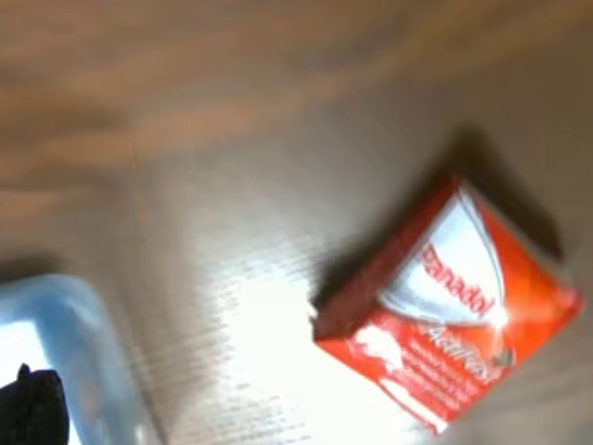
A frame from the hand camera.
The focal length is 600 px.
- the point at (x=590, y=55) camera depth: 218 mm
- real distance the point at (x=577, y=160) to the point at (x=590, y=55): 42 mm
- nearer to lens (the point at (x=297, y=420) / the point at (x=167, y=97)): The point at (x=167, y=97)
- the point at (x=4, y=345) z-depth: 250 mm
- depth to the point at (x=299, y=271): 259 mm
